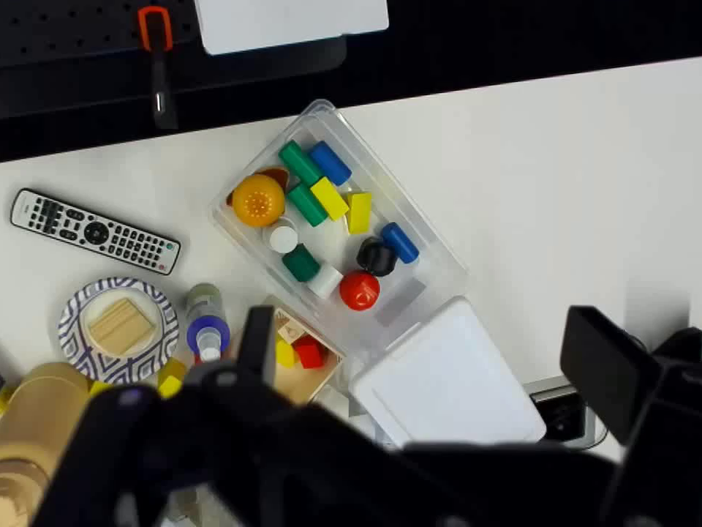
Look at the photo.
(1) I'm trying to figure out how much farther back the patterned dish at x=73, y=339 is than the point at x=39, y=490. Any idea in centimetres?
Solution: 15.9
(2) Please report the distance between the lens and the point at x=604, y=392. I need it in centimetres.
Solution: 14.2
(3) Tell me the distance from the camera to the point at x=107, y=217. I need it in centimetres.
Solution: 67.8
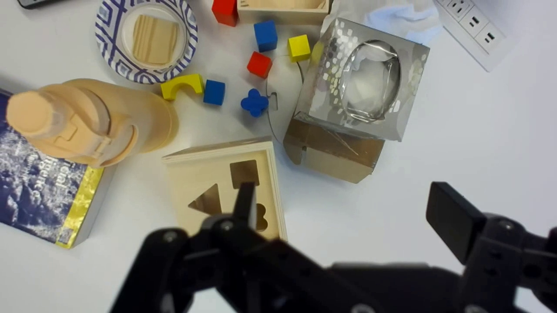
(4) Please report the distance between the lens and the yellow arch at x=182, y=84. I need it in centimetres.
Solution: 50.2
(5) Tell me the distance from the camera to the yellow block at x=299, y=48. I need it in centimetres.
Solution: 49.7
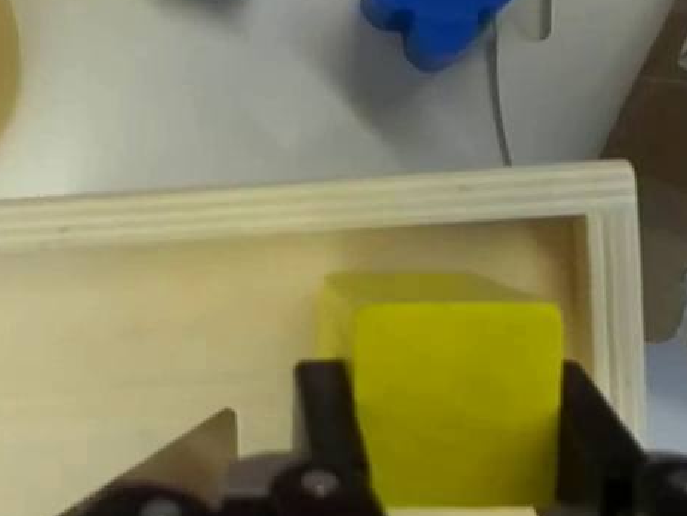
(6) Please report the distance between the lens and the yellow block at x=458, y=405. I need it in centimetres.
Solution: 15.5
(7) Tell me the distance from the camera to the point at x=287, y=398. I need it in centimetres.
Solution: 21.2
